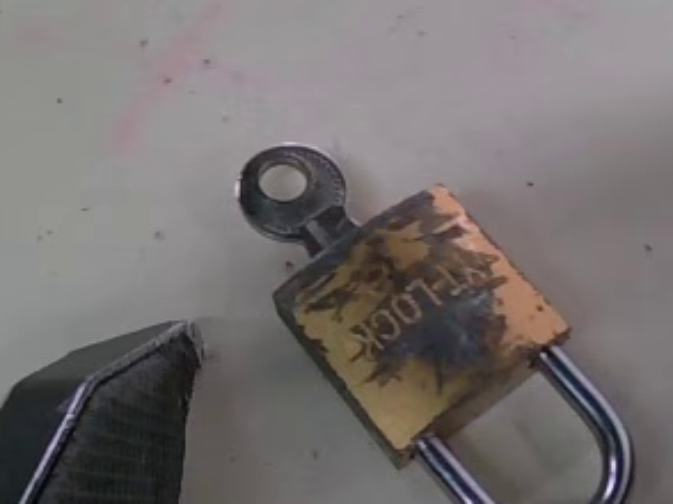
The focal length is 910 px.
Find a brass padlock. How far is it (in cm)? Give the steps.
Pixel: (408, 305)
Edge pixels: (353, 406), (519, 273)
Size in the image = √((519 − 353)² + (406 − 273)²) = 213 px
Physical size ≈ 2.4 cm
Depth = focal length × physical size / size in the image = 910 × 2.4 / 213 = 10.3 cm
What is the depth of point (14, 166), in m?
0.117
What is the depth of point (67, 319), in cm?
11.0
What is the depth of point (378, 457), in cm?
10.4
